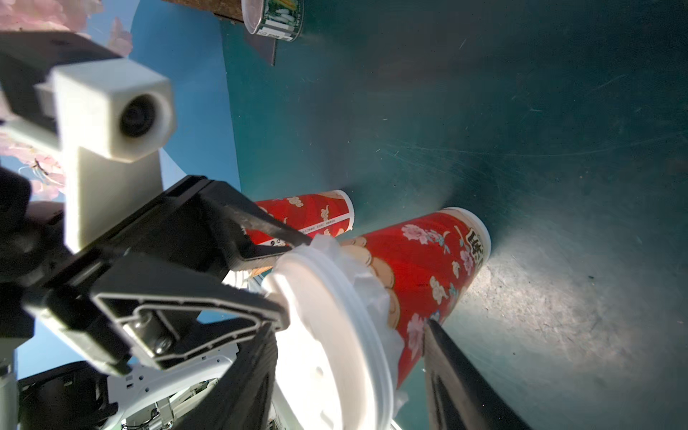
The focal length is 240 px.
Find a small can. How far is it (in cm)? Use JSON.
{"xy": [273, 18], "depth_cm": 33.4}
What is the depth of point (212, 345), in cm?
13.0
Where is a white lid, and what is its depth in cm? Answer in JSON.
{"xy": [333, 377], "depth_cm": 9.7}
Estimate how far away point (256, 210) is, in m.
0.161
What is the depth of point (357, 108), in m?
0.300
